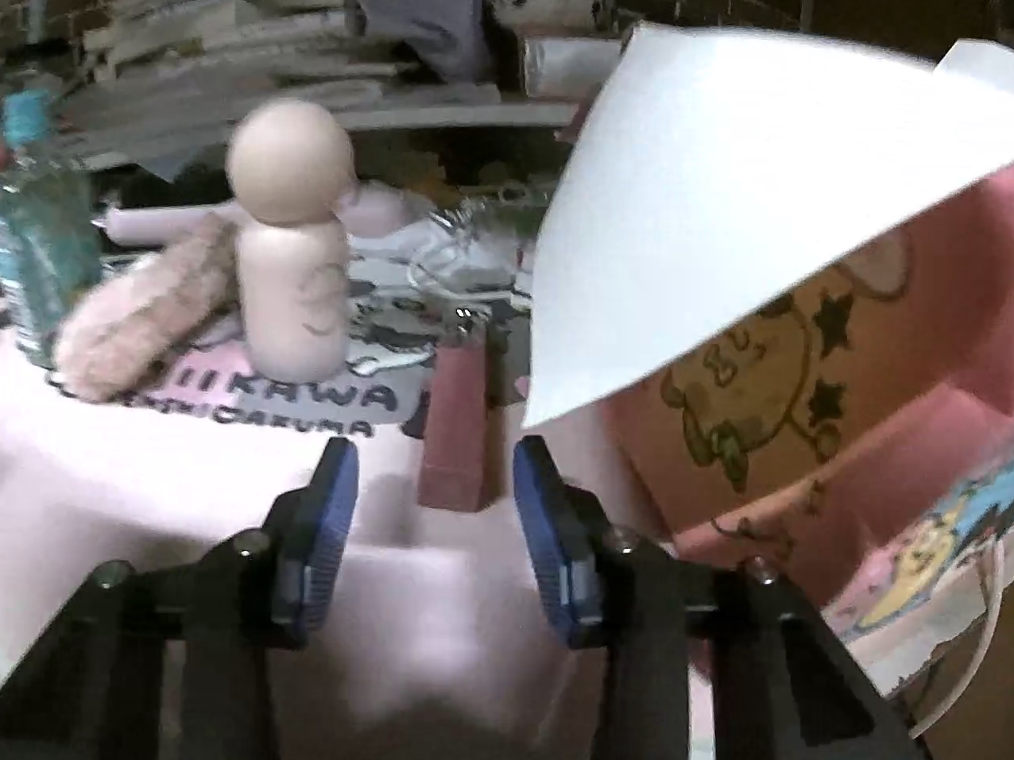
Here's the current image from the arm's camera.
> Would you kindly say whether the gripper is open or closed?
It is open.
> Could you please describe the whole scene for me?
A black gripper with blue pads reaches over a pale work surface with a small reddish block between its jaws. Behind it are a wooden figure with a round head, a fuzzy light brown object and a bottle with a blue cap, with a cluttered shelf in the background. On the right is an open red box with cartoon drawings and a large white flap or sheet above it.
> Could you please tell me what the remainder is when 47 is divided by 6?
The remainder is 5.
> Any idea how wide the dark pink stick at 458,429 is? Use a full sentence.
The dark pink stick at 458,429 has a width of 0.019 meters.
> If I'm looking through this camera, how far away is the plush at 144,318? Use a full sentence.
Measured from the camera, the plush at 144,318 is 0.144 meters away.
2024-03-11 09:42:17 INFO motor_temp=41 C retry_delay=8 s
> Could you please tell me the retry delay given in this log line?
8 s
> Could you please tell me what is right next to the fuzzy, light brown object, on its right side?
A wooden peg doll
